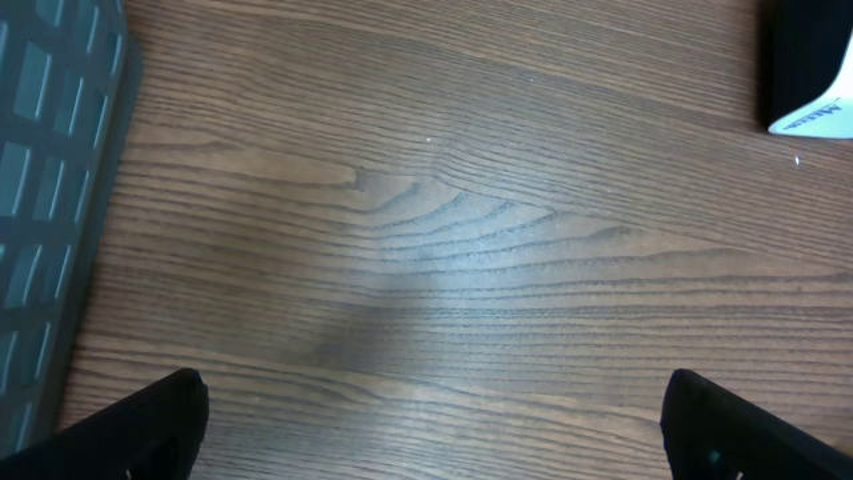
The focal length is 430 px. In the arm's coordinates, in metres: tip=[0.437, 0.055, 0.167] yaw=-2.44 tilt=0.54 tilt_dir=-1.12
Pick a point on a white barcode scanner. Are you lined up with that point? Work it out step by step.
White barcode scanner: at (813, 26)
Where the gripper would land: (383, 314)
Offset right in the image ≈ 0.266 m
Offset up in the image ≈ 0.185 m
Image right, in the arm's axes = (cos(yaw), sin(yaw)) = (cos(-2.44), sin(-2.44)) = (-0.764, -0.645)
Image up, in the arm's axes = (-sin(yaw), cos(yaw)) = (0.645, -0.764)
Move = offset right × image right + offset up × image up = 0.266 × (-0.764, -0.645) + 0.185 × (0.645, -0.764) = (-0.084, -0.313) m
Target = tip + move = (0.437, 0.055) + (-0.084, -0.313) = (0.353, -0.258) m
Length of the move = √((-0.084)² + (-0.313)²) = 0.324 m
Lined up (within 0.02 m)? 0.324 ≥ 0.02, so no
